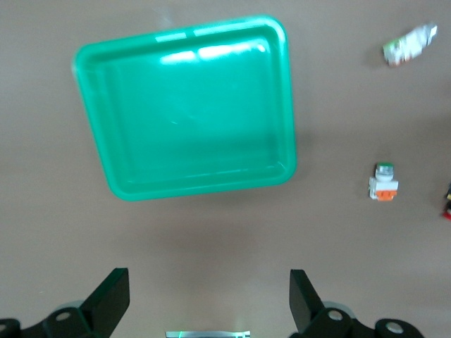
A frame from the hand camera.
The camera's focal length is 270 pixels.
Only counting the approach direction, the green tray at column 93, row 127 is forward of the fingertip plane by 29.9 cm.
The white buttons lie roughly 41.8 cm from the fingertips.
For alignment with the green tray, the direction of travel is left.
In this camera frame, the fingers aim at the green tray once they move up.
